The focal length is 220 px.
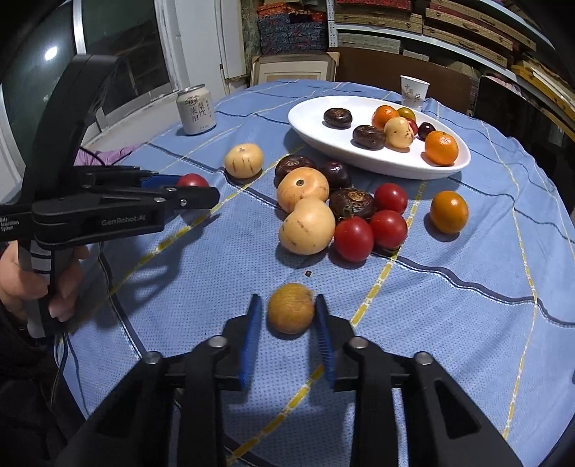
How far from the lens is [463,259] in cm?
14.2

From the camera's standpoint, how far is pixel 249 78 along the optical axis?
133.1 centimetres

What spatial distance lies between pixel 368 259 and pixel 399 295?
0.035 m

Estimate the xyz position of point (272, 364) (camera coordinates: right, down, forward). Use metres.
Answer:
(-0.009, 0.067, 0.111)

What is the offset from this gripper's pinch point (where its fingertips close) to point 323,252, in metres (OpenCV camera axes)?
(0.024, -0.031, 0.031)

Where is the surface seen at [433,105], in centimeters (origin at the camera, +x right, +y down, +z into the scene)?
(40.7, -39.1, 42.9)

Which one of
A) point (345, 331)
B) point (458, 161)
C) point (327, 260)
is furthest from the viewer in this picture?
point (458, 161)

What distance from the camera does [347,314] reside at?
12.9 centimetres

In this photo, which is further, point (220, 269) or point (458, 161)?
point (458, 161)

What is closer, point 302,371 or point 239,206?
point 302,371

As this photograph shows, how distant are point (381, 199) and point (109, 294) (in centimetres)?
24.4

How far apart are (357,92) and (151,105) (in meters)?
1.155

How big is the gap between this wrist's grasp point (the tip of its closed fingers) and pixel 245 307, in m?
0.030

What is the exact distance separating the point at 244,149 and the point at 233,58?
156.7 centimetres

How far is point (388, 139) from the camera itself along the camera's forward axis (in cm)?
23.7

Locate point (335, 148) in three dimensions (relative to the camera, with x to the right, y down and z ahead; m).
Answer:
(0.044, -0.091, 0.193)

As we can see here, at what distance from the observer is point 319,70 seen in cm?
105.5

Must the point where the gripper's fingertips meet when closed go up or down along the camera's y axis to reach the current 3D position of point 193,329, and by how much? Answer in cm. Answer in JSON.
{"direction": "down", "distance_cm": 1.8}

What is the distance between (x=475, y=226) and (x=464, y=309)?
98mm

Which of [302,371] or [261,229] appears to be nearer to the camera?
[302,371]

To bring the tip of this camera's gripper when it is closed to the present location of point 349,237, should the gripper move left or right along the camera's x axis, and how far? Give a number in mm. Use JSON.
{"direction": "right", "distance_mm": 37}

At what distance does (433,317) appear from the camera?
0.391 feet

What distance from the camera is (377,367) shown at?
0.065 meters

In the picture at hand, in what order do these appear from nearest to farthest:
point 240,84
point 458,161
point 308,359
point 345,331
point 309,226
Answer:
point 345,331 → point 308,359 → point 309,226 → point 458,161 → point 240,84

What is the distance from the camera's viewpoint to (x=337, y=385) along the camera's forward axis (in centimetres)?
6.6

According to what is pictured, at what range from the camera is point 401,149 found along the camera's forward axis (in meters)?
0.242

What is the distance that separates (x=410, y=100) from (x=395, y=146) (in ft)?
0.974
